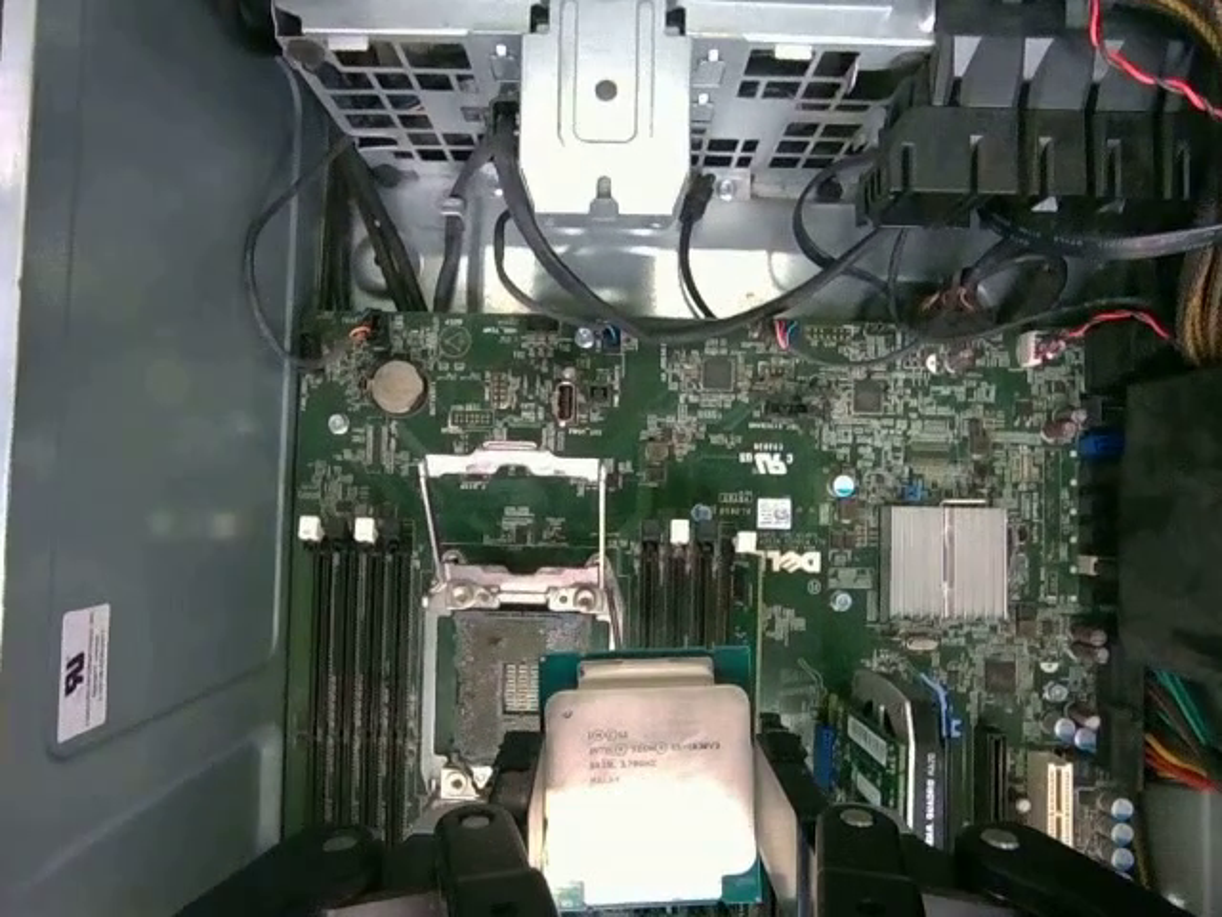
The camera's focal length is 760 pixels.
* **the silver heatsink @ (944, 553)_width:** 0.046 metres
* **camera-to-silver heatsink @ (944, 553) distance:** 0.280 metres
